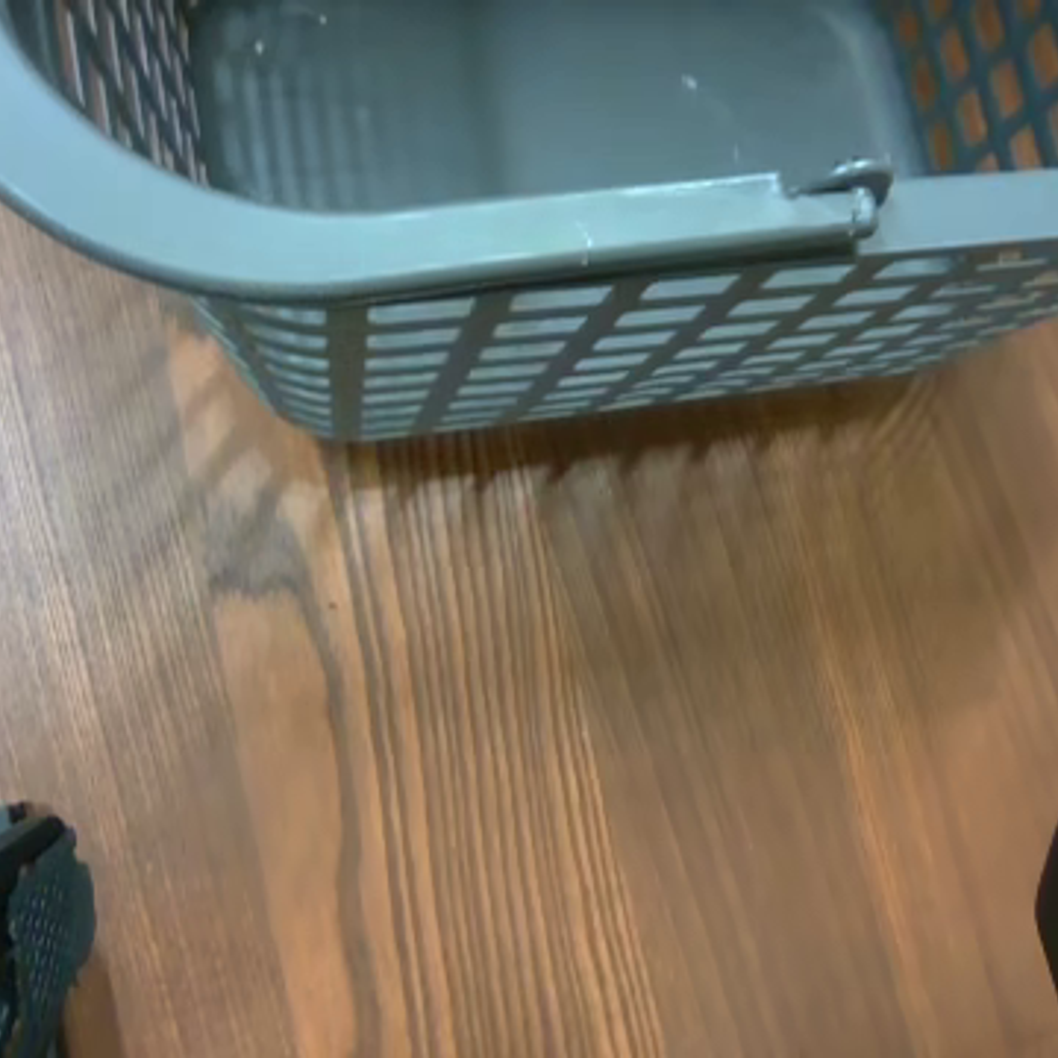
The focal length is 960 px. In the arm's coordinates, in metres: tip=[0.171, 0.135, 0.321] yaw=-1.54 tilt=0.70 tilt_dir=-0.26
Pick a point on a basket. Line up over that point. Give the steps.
Basket: pixel (509, 210)
Where the gripper would land: (378, 764)
Error right in the image: about 0.004 m
Error up in the image: about 0.106 m
Image right, in the arm's axes = (cos(yaw), sin(yaw)) = (cos(-1.54), sin(-1.54)) = (0.031, -1.000)
Image up, in the arm's axes = (-sin(yaw), cos(yaw)) = (1.000, 0.031)
Move = error right * image right + error up * image up = 0.004 * (0.031, -1.000) + 0.106 * (1.000, 0.031) = (0.106, -0.001) m
Target = tip + move = (0.171, 0.135) + (0.106, -0.001) = (0.277, 0.134) m
Length of the move = sqrt(0.106^2 + (-0.001)^2) = 0.106 m
Lined up to begin with (within 0.02 m)? 0.106 >= 0.02, so no
